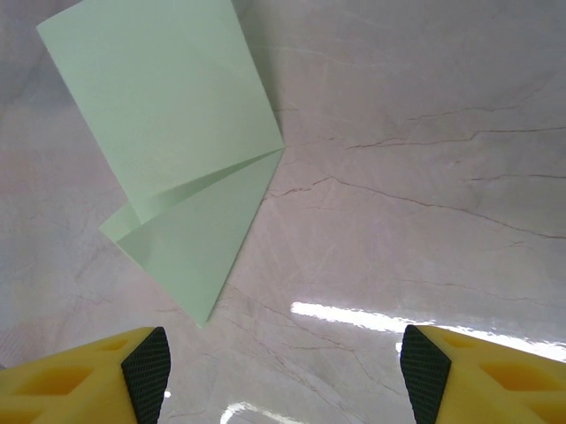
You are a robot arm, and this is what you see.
[request] How far away does the spot at pixel (164, 97) sit from the point where this was shot? Use meters. Answer in JSON.
[reply] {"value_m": 0.172}
[request] Depth of the spot at pixel (64, 371) from the viewer? Use meters. Answer in JSON.
[reply] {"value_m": 0.071}
[request] Give me the depth of the spot at pixel (118, 371). Use meters. Answer in JSON.
[reply] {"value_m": 0.068}
[request] The spot at pixel (66, 284) vs the spot at pixel (258, 246): is the first one farther from the camera? Answer in JSON.
[reply] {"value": true}
[request] Where along the depth axis is the spot at pixel (328, 393), counting from the camera? Use meters. Answer in JSON.
[reply] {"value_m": 0.184}
[request] What distance separates the spot at pixel (98, 108) from the camera? Use meters. Answer in JSON.
[reply] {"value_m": 0.175}
